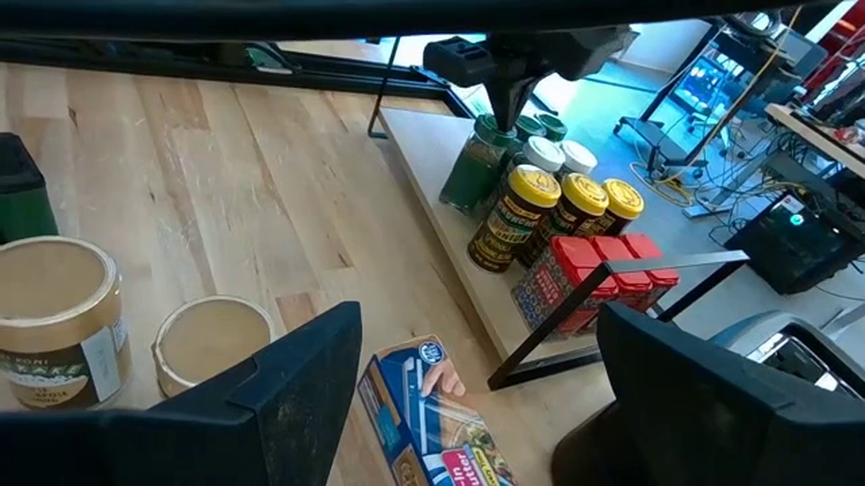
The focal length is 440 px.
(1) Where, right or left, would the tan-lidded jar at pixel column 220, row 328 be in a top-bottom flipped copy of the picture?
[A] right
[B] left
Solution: B
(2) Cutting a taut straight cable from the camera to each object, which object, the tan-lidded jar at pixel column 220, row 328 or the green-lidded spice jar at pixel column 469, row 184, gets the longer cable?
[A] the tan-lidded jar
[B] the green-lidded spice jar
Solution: B
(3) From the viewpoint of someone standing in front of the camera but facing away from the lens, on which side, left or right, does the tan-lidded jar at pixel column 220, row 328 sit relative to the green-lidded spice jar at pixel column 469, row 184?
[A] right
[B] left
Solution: B
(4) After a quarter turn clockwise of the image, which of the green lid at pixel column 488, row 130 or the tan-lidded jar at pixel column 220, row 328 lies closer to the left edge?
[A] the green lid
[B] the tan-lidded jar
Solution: B
